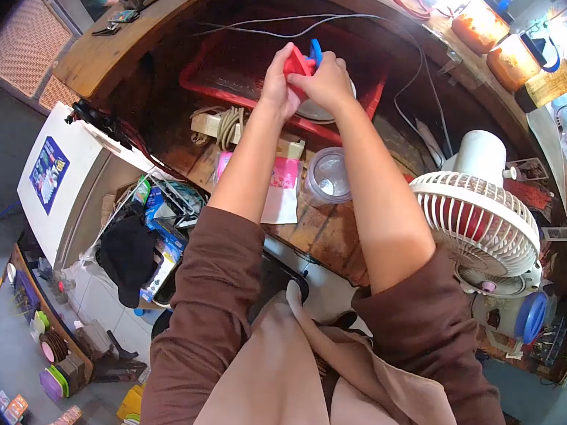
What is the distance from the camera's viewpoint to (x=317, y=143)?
466 mm

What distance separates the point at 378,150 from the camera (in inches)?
8.76

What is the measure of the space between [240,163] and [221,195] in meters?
0.048

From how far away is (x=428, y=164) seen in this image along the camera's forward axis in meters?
0.484

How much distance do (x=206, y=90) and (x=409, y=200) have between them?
0.383 m

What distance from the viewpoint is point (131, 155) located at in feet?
2.294

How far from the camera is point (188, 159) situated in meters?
0.455

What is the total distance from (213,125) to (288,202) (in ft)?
0.683

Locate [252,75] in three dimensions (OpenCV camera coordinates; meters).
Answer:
(-0.061, -0.260, 0.373)

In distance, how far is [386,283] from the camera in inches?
7.62

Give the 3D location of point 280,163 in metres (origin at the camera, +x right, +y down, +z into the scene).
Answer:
(-0.006, -0.090, 0.416)

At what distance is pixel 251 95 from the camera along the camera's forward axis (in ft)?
1.215

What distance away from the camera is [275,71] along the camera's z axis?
10.72 inches

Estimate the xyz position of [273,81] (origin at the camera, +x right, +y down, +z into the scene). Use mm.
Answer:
(-16, -181, 276)

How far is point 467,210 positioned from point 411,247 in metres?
0.113

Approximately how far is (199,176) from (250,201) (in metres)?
0.224

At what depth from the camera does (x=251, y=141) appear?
0.287 metres
